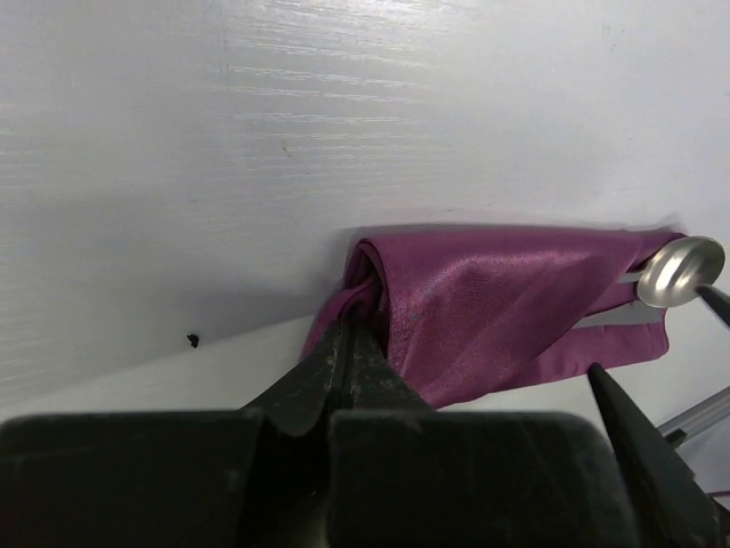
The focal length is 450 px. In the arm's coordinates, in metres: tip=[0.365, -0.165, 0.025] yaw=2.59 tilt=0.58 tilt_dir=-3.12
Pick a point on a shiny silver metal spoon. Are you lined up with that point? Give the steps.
Shiny silver metal spoon: at (688, 263)
Going straight down, the gripper lands at: (334, 309)
Offset right in the picture: about 0.205 m
Offset up in the picture: about -0.032 m, after correcting for the viewing angle (in raw pixels, the point is above the landing spot)
Picture right, in the arm's axes = (cos(yaw), sin(yaw)) = (cos(2.59), sin(2.59)) = (-0.852, 0.524)
Picture up, in the arm's axes = (-sin(yaw), cos(yaw)) = (-0.524, -0.852)
Move = offset right * picture right + offset up * picture up = 0.205 * (-0.852, 0.524) + (-0.032) * (-0.524, -0.852) = (-0.158, 0.135) m
Goal = tip + move = (0.365, -0.165) + (-0.158, 0.135) = (0.207, -0.030) m
Distance to move = sqrt((-0.158)^2 + 0.135^2) = 0.208 m
Lined up (within 0.02 m)? 0.208 >= 0.02, so no
